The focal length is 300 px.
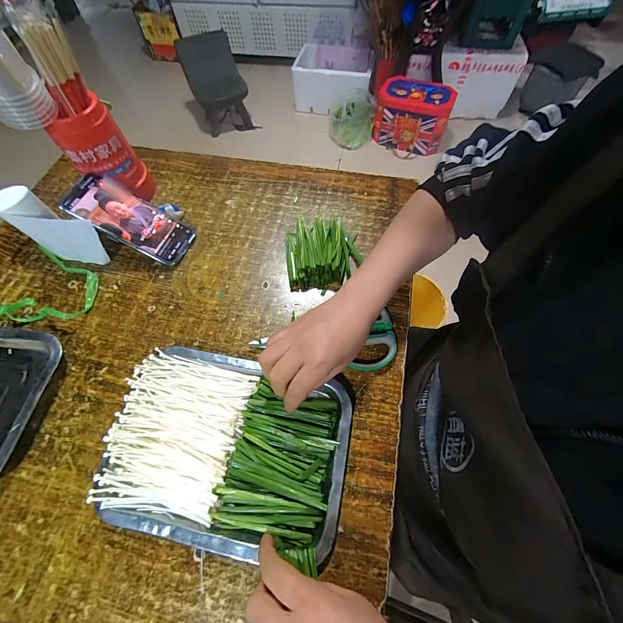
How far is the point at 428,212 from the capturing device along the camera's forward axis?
347 mm

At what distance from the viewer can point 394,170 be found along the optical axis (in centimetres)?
158.2

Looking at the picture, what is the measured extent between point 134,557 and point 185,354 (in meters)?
0.206

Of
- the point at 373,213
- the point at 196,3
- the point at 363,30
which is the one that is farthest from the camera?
the point at 196,3

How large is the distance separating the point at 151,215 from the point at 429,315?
835 mm

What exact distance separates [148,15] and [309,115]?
3.177 feet

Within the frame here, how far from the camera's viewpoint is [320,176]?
1.766 ft

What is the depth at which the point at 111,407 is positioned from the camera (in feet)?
1.196

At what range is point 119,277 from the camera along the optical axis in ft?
1.483

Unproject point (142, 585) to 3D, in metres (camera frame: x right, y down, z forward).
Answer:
(-0.162, 0.263, 0.288)

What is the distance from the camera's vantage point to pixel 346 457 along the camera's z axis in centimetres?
32.2

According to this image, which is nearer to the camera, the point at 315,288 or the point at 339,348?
the point at 339,348

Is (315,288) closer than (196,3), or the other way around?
(315,288)

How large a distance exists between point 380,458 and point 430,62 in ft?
5.239

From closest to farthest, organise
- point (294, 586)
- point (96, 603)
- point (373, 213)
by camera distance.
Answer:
point (294, 586) < point (96, 603) < point (373, 213)

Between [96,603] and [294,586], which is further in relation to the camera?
[96,603]

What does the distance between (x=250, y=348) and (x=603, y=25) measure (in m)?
2.531

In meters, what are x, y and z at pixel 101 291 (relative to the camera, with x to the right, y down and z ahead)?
(-0.308, -0.029, 0.440)

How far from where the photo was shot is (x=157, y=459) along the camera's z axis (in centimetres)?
32.2

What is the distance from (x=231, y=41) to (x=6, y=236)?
1.641 meters

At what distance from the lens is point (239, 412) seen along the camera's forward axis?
0.347 meters

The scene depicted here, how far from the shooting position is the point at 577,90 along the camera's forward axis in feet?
4.264

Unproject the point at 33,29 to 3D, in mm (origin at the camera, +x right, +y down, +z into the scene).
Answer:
(-300, -305, 324)
